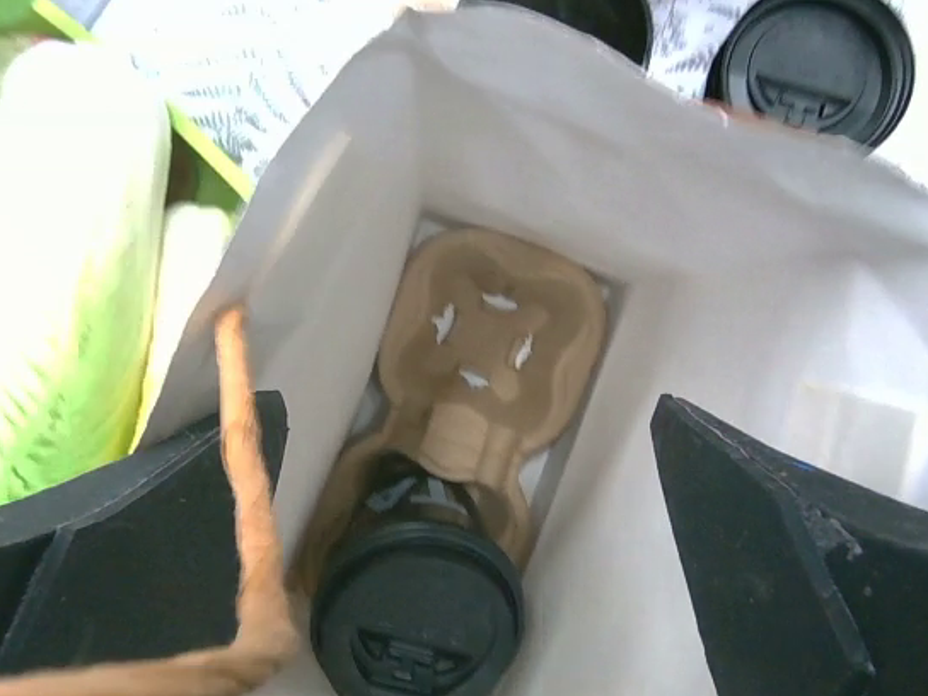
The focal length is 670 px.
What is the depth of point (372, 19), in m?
0.414
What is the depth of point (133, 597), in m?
0.086
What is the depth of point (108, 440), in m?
0.308
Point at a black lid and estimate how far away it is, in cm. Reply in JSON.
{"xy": [816, 58], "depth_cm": 33.5}
